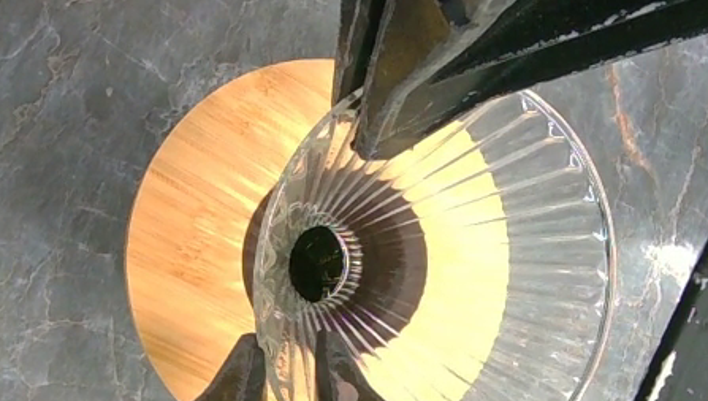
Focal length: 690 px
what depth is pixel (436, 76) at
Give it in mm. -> approximately 129 mm
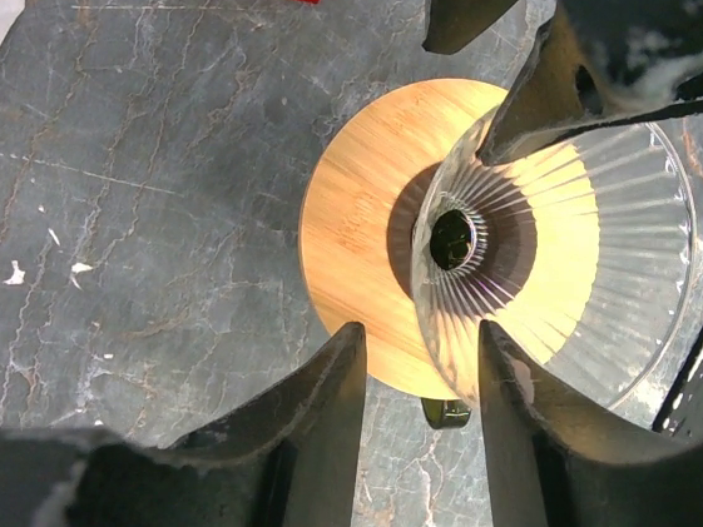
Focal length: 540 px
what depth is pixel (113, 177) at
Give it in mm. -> approximately 265 mm
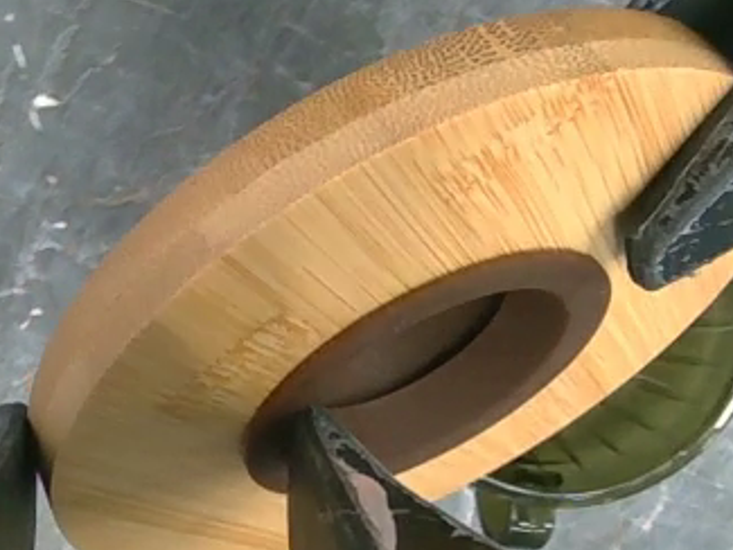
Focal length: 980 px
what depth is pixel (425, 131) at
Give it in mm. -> approximately 108 mm
